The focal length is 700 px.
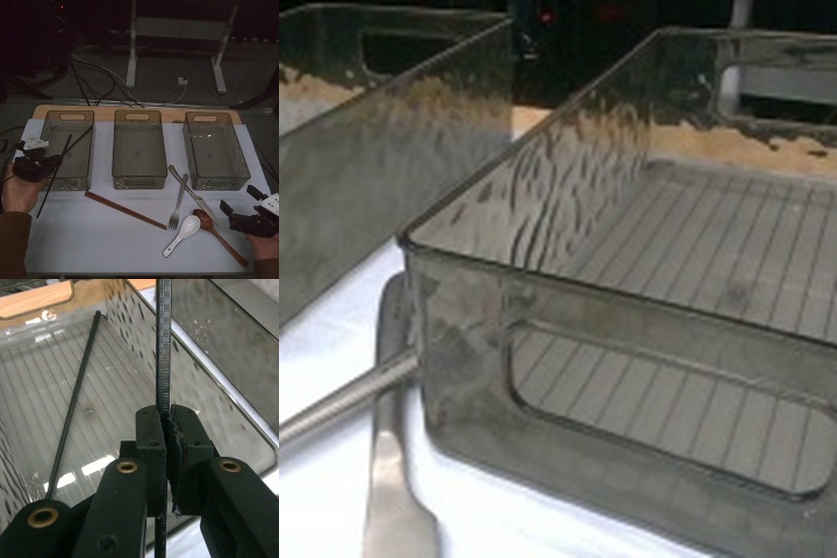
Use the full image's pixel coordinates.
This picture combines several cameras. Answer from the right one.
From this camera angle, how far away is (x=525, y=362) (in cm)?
26.1

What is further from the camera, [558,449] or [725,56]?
[725,56]

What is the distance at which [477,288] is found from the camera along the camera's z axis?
0.179m

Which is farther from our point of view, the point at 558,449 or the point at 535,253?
the point at 535,253

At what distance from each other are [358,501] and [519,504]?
4.9 cm

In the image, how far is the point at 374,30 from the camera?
0.453m

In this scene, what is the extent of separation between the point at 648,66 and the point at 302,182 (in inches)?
7.79

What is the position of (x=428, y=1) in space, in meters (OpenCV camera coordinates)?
(-0.294, -0.626, 1.582)

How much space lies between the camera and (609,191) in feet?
1.181

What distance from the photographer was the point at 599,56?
1979mm

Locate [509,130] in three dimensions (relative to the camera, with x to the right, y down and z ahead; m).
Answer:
(-0.032, -0.093, 0.446)

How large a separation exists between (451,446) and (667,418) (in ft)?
0.241

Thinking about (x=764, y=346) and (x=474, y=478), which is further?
(x=474, y=478)

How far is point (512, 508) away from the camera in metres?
0.208

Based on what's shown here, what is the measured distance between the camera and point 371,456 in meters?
0.218

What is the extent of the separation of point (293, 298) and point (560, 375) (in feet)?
0.381

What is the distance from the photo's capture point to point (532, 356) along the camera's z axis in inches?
10.42

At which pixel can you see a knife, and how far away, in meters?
[397, 550], 0.187 meters
